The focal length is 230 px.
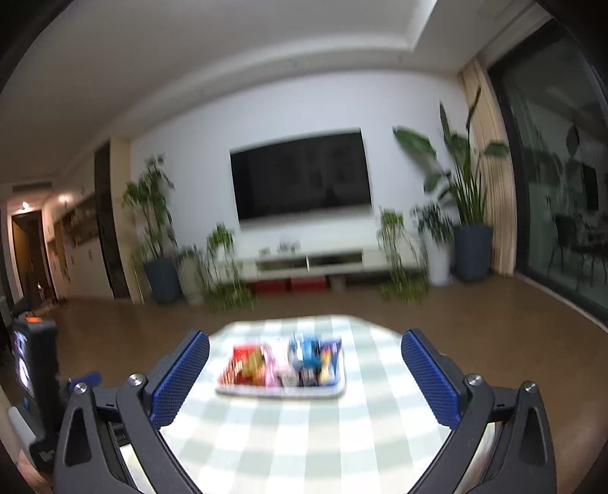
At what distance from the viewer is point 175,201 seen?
239.4 centimetres

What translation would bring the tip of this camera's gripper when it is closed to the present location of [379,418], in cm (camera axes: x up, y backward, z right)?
(-23.7, -19.7, 12.9)

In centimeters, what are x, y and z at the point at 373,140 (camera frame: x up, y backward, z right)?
(123.5, -204.9, 69.4)

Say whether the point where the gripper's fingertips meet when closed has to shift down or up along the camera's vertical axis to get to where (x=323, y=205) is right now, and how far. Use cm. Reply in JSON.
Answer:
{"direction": "up", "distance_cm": 60.4}

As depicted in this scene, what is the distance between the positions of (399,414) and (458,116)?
2896 millimetres

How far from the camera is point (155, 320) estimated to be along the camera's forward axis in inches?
74.35

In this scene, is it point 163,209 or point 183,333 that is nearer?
point 183,333

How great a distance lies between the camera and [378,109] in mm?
1939

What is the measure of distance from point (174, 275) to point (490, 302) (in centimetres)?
310.3

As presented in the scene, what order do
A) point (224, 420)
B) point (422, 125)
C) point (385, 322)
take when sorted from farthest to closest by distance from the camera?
point (422, 125)
point (385, 322)
point (224, 420)

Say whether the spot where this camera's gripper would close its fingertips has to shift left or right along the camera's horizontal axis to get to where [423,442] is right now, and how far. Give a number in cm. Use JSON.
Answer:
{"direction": "right", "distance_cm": 18.7}

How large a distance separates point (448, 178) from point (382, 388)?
2319 mm

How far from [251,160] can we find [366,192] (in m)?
1.215

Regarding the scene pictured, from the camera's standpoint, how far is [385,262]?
2031 mm

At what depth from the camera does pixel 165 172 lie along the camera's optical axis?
7.626 ft

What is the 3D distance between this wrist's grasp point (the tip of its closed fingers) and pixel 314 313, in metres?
1.728

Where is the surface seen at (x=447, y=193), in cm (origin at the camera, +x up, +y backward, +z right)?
(72.4, -203.2, 148.5)

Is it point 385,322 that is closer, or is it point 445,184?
point 385,322

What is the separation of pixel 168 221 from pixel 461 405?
293.8 cm

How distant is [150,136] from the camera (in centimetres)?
221.8

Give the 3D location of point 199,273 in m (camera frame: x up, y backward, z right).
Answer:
(-0.113, -2.253, -1.098)

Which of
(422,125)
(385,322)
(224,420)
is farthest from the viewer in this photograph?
(422,125)

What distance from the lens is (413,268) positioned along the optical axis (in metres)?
2.067

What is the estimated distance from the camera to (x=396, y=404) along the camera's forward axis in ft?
1.150

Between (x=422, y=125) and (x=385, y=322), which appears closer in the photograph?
(x=385, y=322)

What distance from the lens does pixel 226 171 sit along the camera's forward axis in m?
2.277

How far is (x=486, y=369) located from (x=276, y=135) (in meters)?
2.596
